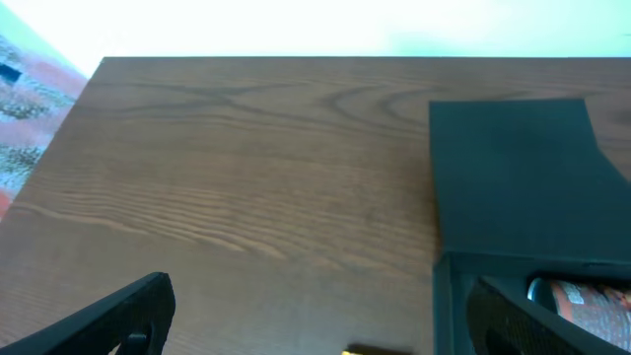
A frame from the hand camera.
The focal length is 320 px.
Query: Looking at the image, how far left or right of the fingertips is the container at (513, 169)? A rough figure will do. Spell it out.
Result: Right: twenty-four centimetres.
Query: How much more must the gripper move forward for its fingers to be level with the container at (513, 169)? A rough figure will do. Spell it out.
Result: Twenty-eight centimetres.
